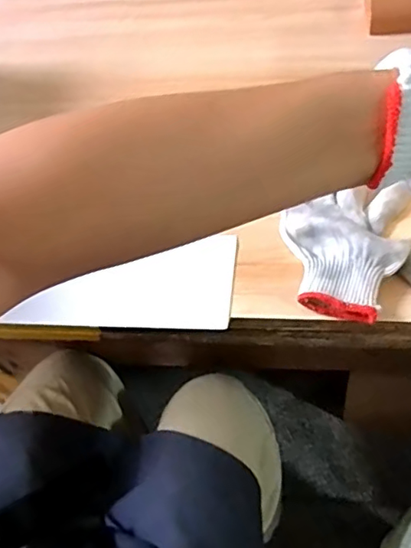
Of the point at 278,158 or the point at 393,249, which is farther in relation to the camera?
the point at 393,249

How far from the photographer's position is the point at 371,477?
1.141 m

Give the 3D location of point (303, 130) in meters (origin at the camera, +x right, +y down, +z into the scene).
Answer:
(0.047, -0.067, 0.257)

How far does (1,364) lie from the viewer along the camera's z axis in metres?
0.792

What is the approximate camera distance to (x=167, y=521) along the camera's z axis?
53.9cm

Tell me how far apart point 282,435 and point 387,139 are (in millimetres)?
1071

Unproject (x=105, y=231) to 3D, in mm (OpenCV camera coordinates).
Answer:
(-45, -19, 259)

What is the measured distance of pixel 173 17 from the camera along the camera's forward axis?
79.0cm

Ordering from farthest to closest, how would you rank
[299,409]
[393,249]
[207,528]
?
1. [299,409]
2. [207,528]
3. [393,249]

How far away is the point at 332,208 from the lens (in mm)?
530

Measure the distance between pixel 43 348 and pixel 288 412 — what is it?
2.307ft

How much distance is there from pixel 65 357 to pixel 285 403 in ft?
2.347

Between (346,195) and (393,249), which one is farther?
(346,195)

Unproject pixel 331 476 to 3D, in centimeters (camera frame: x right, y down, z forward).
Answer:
(27.2, 43.4, 116.9)

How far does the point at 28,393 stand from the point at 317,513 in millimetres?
729

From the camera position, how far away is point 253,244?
1.736 ft

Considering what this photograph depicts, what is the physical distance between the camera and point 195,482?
55.2 centimetres

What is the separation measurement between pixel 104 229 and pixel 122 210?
0.012 meters

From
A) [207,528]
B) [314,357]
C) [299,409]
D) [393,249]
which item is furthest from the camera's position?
[299,409]

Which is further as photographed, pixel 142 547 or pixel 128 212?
pixel 142 547

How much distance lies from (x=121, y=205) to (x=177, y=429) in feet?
1.304

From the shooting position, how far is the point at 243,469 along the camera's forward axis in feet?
1.864

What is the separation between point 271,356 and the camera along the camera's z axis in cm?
69.3
